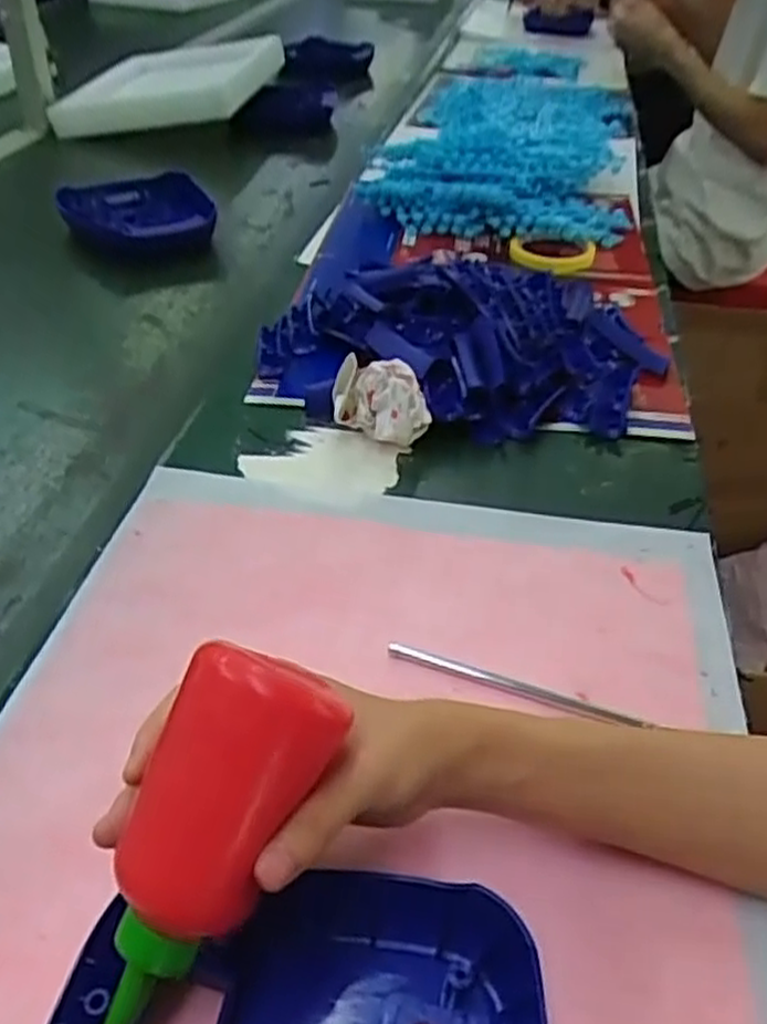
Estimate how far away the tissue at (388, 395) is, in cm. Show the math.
Endpoints: (333, 413), (430, 413)
Physical size ≈ 7.5 cm
Apparent size = 430 - 333 = 97 px
Focal length ≈ 820 px
Depth = focal length * physical size / apparent size = 820 * 7.5 / 97 = 63.4 cm
